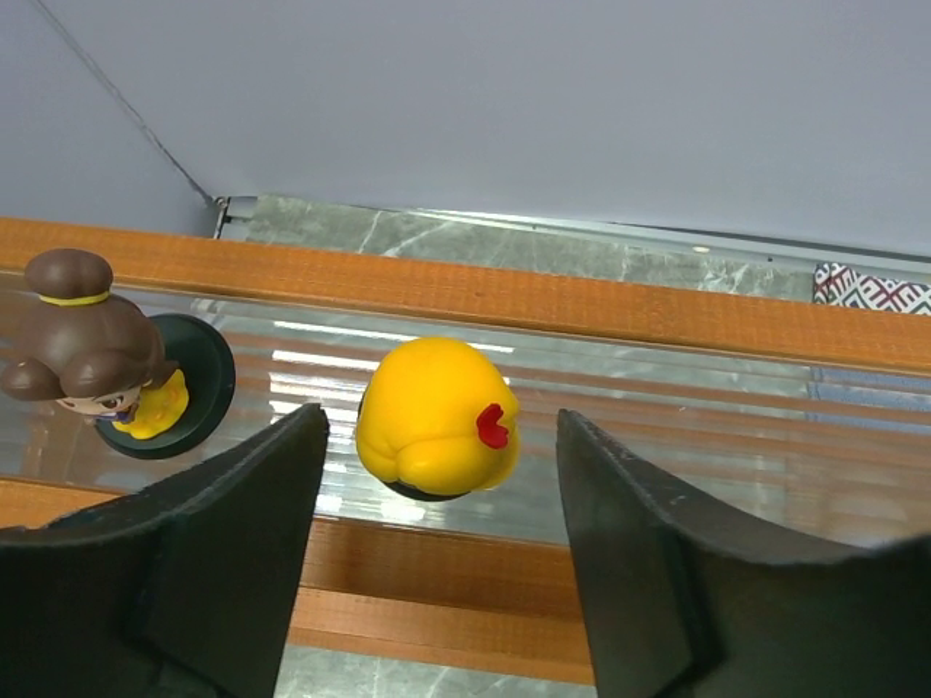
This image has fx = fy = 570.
**Question:** How far is the brown-haired doll at pixel (88, 356) from me, looking through this camera? [m] Number only.
**Answer:** 0.13

**Question:** 0.016m: is the round yellow toy at pixel (434, 436) wider than that? Write 1 for yes and 0 for no.
**Answer:** 1

